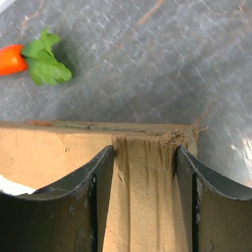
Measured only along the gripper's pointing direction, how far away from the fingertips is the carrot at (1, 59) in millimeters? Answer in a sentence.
The approach depth from the fingertips to the carrot at (1, 59) is about 232 millimeters.
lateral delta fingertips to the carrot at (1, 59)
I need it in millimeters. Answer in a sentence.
The horizontal offset in the image from the tool tip to the carrot at (1, 59) is 244 millimeters left.
